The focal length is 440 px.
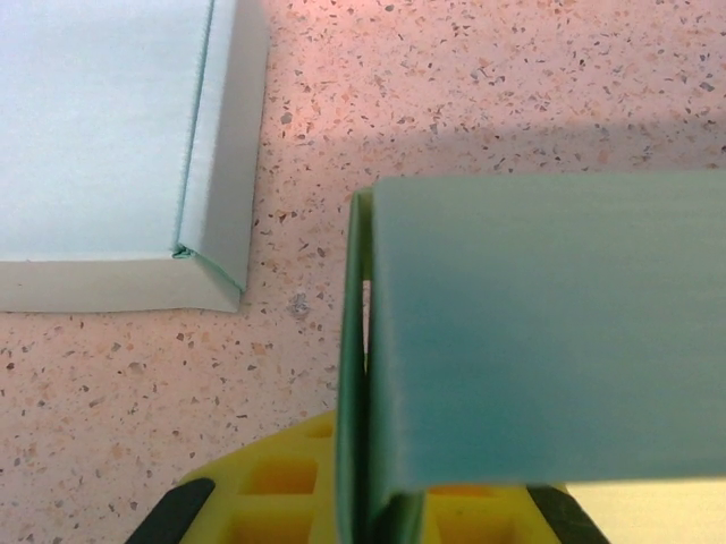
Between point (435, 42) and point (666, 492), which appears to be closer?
point (666, 492)

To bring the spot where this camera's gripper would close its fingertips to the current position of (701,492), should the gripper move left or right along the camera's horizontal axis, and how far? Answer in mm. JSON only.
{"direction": "right", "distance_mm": 95}

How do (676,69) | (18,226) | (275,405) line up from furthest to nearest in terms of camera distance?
(676,69)
(275,405)
(18,226)

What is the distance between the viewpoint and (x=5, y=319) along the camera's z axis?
14.9 centimetres

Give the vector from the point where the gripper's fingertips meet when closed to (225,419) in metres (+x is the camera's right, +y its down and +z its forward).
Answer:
(-0.044, 0.012, 0.044)

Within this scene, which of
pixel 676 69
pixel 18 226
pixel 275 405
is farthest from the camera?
pixel 676 69

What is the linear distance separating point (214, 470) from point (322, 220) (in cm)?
10.0

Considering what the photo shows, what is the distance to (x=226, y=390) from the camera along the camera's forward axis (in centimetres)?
14.0

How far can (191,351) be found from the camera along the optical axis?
14.3 cm

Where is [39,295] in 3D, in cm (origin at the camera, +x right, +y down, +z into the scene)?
(-9.7, 0.7, 13.1)

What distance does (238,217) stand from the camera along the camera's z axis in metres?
0.136

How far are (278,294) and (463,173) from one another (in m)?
0.076

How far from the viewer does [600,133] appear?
0.157 m

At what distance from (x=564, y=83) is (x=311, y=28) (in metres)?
0.100

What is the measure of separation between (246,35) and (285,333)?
0.096 meters

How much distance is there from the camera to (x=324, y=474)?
6.5 centimetres

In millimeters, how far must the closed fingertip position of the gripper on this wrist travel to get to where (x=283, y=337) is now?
58

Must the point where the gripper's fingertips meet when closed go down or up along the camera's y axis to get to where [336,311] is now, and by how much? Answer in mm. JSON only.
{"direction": "up", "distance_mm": 21}

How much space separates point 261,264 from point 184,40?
0.070 meters

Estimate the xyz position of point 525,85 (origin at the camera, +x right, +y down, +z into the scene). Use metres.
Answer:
(0.061, -0.069, 0.163)

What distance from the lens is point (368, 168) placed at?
0.157 metres

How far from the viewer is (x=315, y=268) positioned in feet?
0.488

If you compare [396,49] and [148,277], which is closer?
[148,277]

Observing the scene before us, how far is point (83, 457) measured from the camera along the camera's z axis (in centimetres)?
13.6

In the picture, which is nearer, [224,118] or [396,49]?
[224,118]

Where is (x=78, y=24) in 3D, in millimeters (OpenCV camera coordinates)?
(-83, -72, 128)

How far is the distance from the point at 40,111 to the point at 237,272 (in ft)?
0.226
